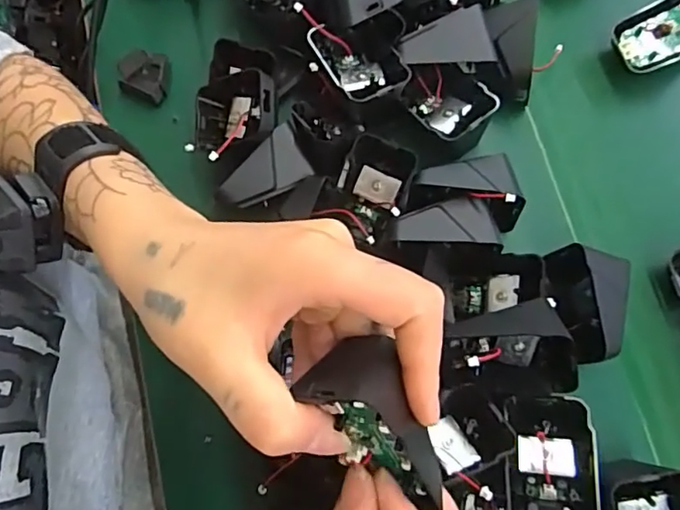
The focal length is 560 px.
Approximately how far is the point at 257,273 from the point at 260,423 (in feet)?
0.163

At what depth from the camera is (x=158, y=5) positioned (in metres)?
0.432

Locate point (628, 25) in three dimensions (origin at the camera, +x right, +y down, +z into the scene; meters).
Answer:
(0.201, -0.161, 0.401)

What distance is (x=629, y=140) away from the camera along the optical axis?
41.4 centimetres

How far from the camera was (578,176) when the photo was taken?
40.7 cm

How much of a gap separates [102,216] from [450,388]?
0.201 meters

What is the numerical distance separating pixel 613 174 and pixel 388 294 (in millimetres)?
293

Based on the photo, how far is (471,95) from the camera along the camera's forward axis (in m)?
0.379

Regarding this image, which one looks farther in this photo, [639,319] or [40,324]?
[639,319]

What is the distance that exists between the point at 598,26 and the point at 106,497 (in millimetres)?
472

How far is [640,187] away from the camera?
1.321 ft

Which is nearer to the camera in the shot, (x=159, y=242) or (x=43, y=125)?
(x=159, y=242)

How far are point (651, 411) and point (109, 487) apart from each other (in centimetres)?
34.3

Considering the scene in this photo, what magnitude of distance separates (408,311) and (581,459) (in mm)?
179

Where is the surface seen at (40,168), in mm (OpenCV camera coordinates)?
(-151, -43, 275)

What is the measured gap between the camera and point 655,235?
1.284 feet

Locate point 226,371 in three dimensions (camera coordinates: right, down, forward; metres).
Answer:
(-0.038, 0.039, 0.186)

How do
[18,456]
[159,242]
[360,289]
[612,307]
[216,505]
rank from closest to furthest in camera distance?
[360,289] < [159,242] < [18,456] < [612,307] < [216,505]

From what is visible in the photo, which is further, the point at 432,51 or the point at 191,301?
the point at 432,51

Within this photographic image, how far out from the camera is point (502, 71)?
1.225 ft

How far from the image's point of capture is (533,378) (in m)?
0.311

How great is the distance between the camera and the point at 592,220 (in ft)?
1.314

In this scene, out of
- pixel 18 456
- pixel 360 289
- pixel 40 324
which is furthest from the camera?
pixel 40 324
